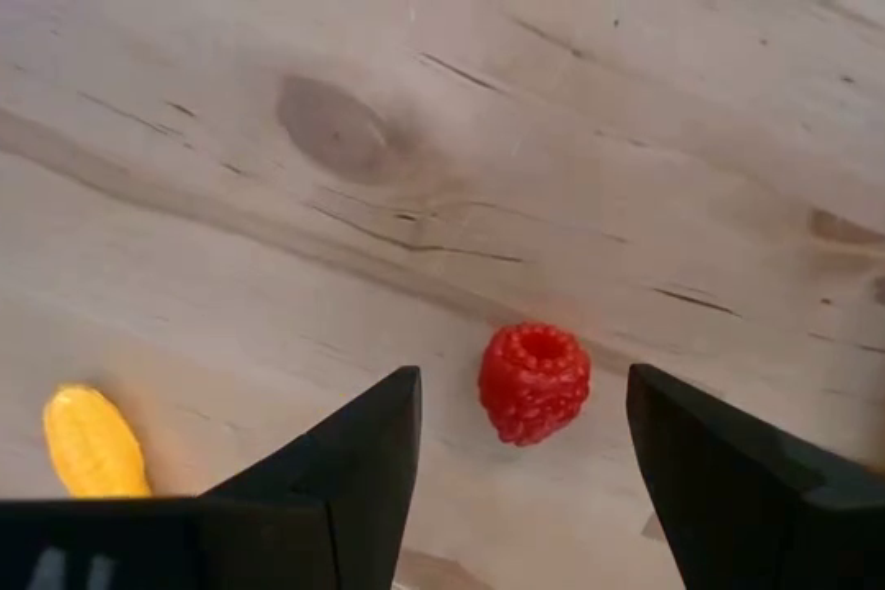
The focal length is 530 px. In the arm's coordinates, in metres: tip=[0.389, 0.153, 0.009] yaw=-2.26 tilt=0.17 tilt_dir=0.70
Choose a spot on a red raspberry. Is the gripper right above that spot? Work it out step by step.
Red raspberry: at (531, 382)
Where the gripper would land: (532, 386)
Gap right in the picture ≈ 0.000 m
Gap up in the picture ≈ 0.003 m
Picture right, in the arm's axes = (cos(yaw), sin(yaw)) = (cos(-2.26), sin(-2.26)) = (-0.636, -0.772)
Picture up, in the arm's axes = (-sin(yaw), cos(yaw)) = (0.772, -0.636)
Move = gap right × picture right + gap up × picture up = 0.000 × (-0.636, -0.772) + 0.003 × (0.772, -0.636) = (0.002, -0.002) m
Goal = tip + move = (0.389, 0.153) + (0.002, -0.002) = (0.391, 0.151) m
Distance to move = √(0.002² + (-0.002)²) = 0.003 m
Lined up (within 0.02 m)? 0.003 < 0.02, so yes
